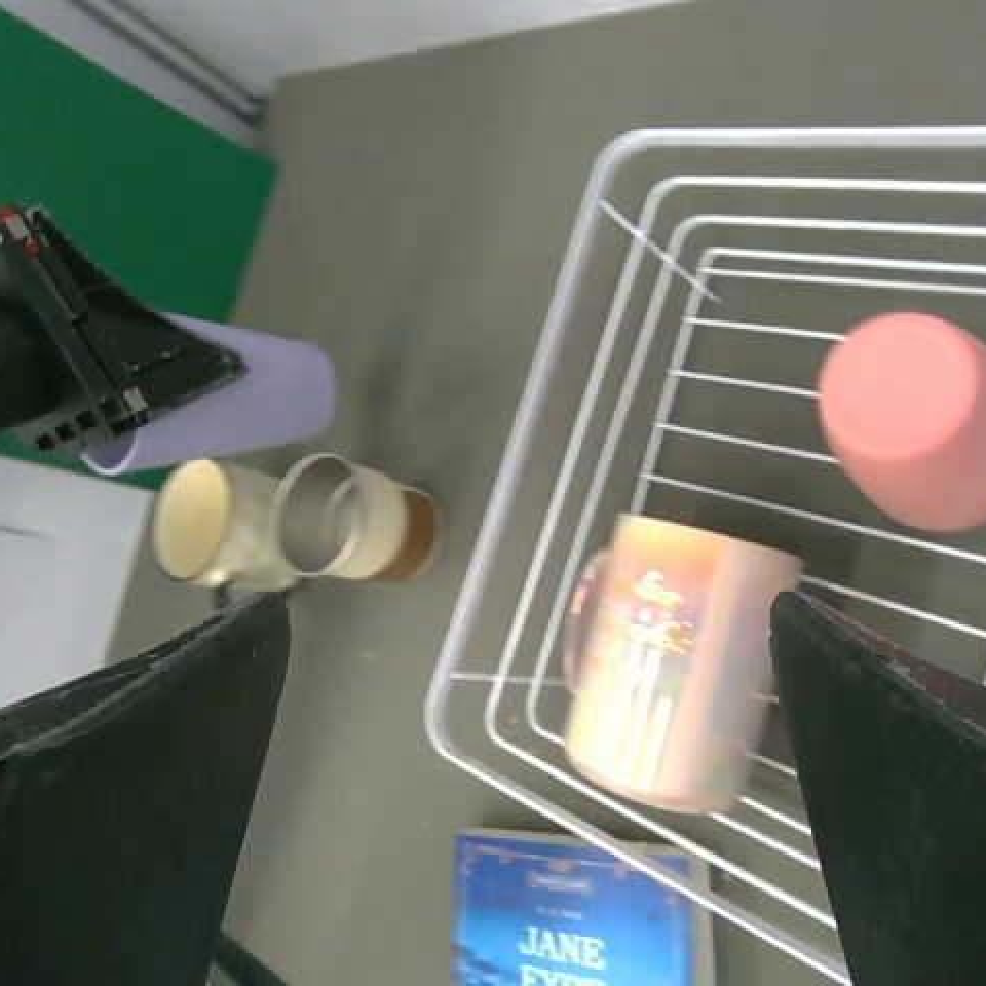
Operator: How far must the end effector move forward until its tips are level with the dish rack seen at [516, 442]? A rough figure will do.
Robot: about 19 cm
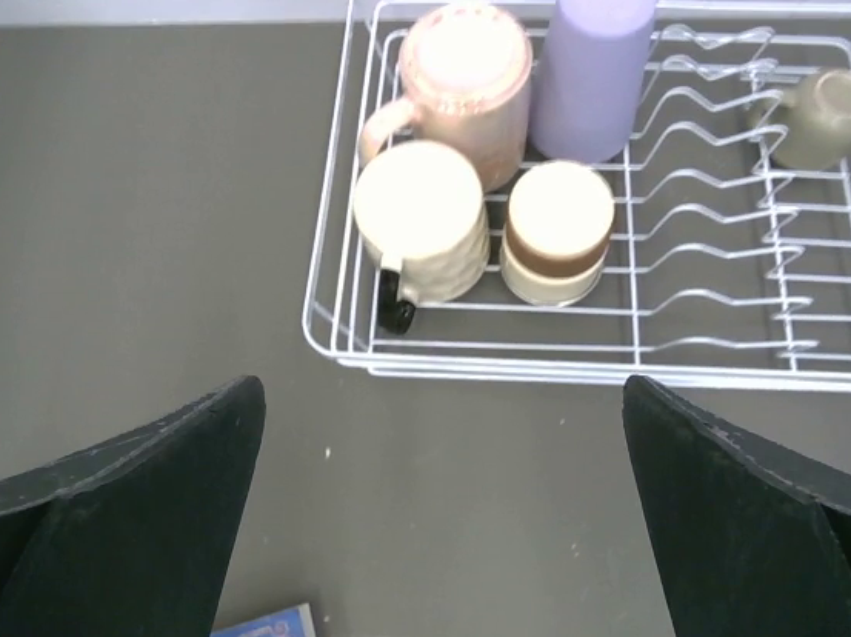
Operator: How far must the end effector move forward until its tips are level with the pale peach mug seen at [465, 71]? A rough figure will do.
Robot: about 27 cm
